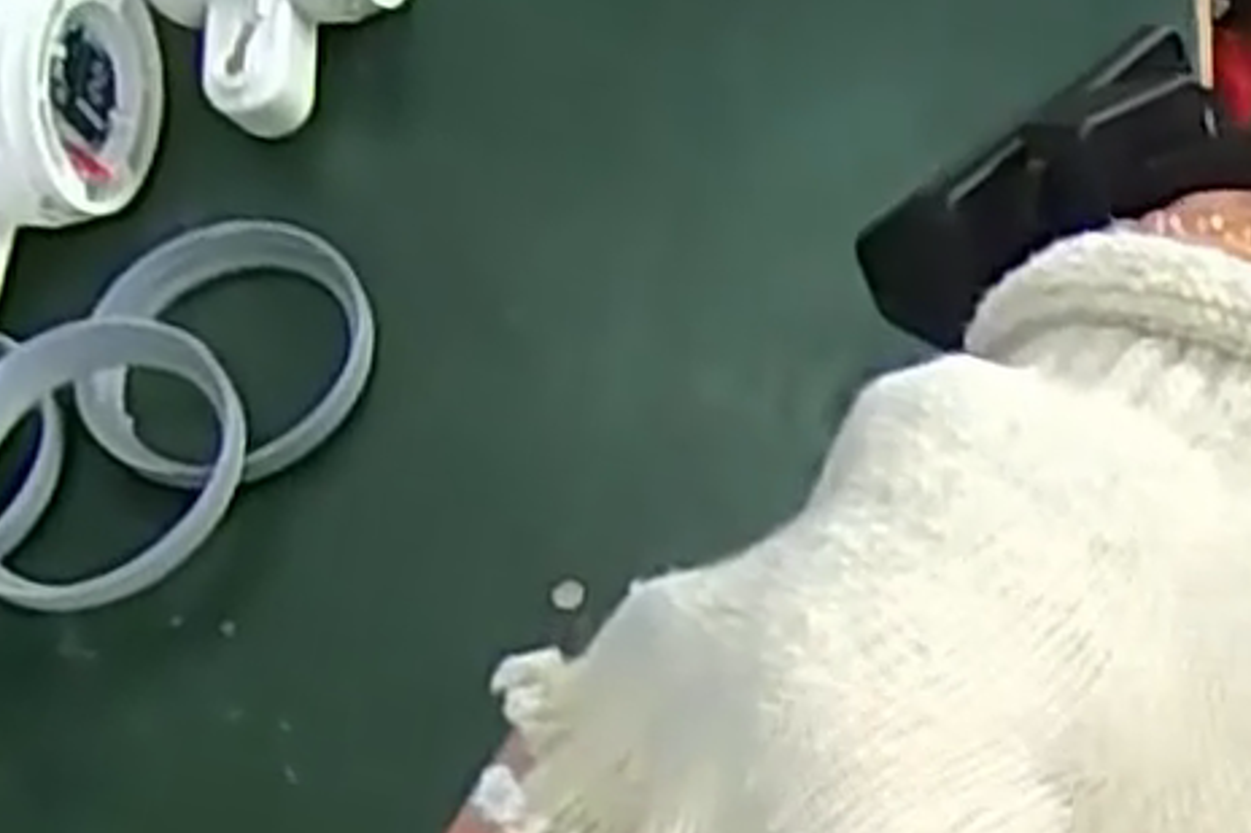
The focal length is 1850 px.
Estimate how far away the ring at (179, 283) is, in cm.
38.7
